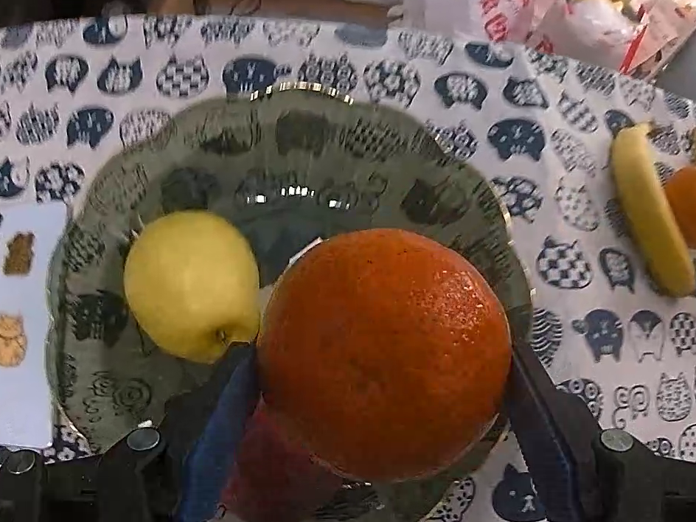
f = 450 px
Query: Judging by the image, how wide do you think the large orange at (385, 338) is (m)?
Result: 0.059
Query: Where along the depth axis is the large orange at (385, 338), counting from the camera (m)?
Result: 0.095
